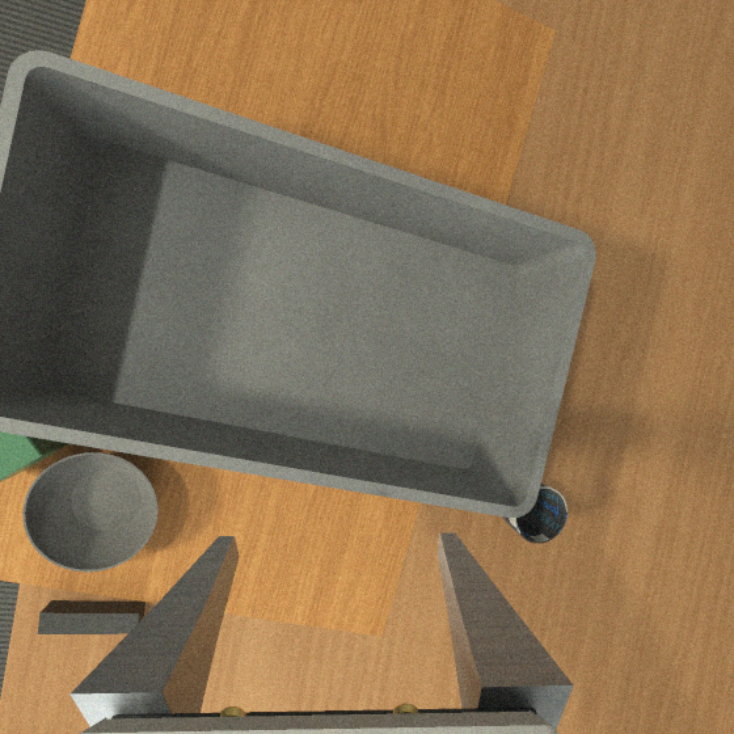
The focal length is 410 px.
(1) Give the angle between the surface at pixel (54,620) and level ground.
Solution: 1°
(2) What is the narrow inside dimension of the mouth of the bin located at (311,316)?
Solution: 18 centimetres
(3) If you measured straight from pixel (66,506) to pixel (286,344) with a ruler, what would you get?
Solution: 20 centimetres
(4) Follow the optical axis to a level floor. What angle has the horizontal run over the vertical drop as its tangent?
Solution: 11°
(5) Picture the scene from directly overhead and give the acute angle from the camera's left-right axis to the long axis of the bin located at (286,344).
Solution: 14°
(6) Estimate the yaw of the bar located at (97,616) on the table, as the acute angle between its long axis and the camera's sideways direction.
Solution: 8°
